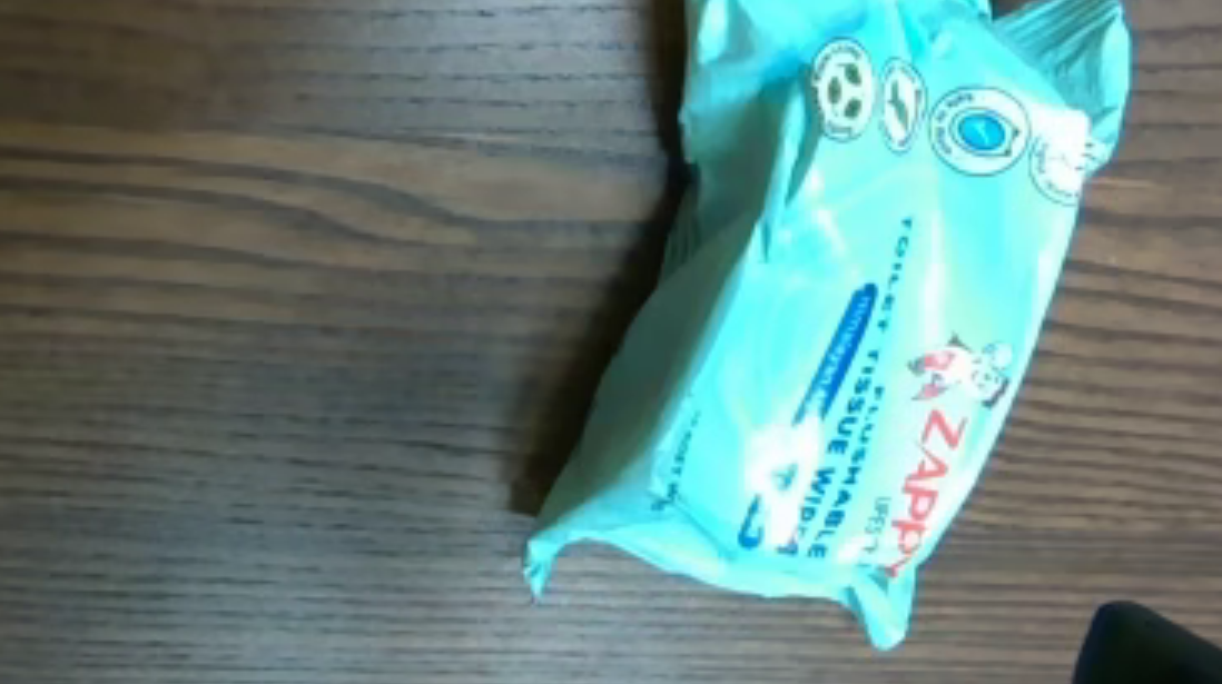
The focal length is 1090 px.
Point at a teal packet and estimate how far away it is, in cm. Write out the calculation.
Position in the image: (903, 125)
Edge pixels: (670, 238), (1035, 333)
Size in pixels = √((1035 − 670)² + (333 − 238)²) = 377 px
True size ≈ 6.0 cm
Depth = focal length × true size / size in pixels = 1090 × 6.0 / 377 = 17.3 cm
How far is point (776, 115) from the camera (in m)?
0.165
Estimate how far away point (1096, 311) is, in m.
0.208
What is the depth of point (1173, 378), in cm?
21.4
